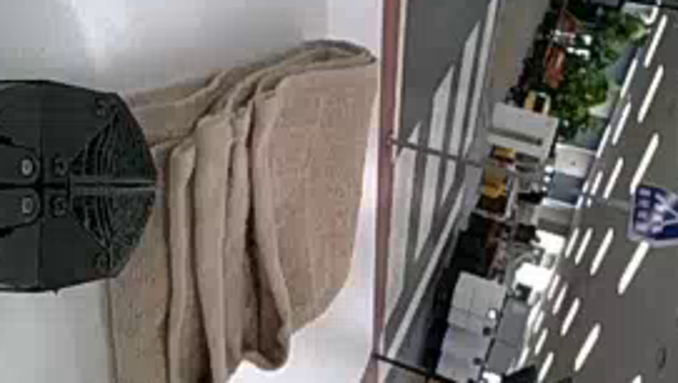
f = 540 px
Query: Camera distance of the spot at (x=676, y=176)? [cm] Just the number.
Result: 704
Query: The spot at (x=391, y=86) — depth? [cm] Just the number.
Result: 343
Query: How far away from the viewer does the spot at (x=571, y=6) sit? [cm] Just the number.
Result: 1227
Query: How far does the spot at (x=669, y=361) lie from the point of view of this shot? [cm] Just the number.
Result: 527
